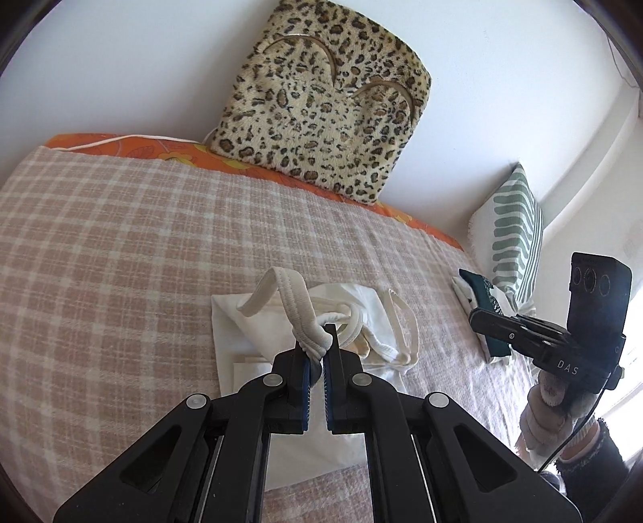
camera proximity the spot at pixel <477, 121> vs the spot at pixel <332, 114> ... the spot at pixel <332, 114>
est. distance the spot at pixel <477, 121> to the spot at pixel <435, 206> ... 13.0 inches
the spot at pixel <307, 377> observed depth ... 3.2 inches
